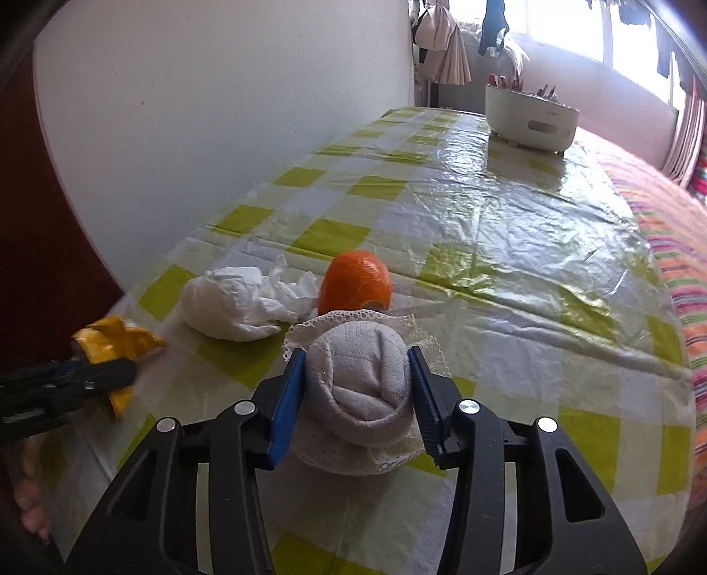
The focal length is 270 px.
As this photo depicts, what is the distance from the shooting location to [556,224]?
0.770ft

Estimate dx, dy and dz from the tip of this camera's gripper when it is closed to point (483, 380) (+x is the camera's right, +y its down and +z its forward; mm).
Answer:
(71, 14, 6)

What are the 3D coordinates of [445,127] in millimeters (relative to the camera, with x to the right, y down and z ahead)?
(199, -361, 503)

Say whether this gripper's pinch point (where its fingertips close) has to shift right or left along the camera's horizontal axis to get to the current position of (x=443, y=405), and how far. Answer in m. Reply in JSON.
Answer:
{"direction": "right", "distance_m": 0.027}

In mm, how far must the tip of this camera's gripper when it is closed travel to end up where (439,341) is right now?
56

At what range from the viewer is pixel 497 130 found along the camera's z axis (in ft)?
1.42

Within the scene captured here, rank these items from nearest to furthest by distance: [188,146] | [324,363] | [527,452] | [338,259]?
1. [527,452]
2. [324,363]
3. [338,259]
4. [188,146]

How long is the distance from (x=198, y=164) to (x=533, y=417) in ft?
1.91

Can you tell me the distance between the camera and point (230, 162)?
476mm

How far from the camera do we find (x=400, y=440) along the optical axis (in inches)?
3.81

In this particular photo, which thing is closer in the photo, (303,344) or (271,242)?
(303,344)

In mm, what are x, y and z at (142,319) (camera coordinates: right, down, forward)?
(-188, 26, 184)

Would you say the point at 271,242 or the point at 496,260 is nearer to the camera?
the point at 496,260

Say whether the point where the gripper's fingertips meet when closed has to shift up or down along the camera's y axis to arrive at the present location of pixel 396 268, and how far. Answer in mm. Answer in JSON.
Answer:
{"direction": "up", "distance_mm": 52}

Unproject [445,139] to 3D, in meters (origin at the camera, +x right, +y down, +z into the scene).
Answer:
(0.169, -0.282, 0.434)

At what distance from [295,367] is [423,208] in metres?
0.21

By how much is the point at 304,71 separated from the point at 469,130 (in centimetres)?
44.3

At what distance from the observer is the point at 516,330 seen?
0.507ft

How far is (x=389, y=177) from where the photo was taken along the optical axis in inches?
12.45

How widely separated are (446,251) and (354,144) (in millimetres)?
316

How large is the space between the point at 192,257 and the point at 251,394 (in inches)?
6.63

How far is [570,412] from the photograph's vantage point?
110mm

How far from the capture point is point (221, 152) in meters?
0.45

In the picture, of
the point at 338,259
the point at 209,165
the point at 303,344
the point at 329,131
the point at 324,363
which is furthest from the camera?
the point at 329,131

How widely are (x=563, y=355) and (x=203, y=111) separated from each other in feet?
1.99

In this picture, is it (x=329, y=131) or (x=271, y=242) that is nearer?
(x=271, y=242)

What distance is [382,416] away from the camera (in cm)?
9.3
